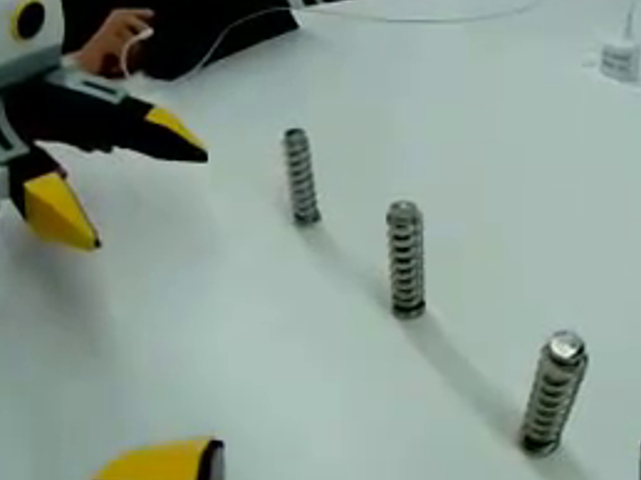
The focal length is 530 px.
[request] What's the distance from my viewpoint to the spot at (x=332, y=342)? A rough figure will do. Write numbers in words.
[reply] twenty-four centimetres
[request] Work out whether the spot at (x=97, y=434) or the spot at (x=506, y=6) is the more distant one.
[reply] the spot at (x=506, y=6)
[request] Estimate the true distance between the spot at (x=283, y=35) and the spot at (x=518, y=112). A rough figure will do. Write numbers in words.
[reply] thirty-nine centimetres
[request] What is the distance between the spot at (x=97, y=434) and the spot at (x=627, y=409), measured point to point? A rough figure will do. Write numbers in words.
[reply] twenty-three centimetres
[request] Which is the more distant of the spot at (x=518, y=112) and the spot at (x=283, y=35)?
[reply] the spot at (x=283, y=35)
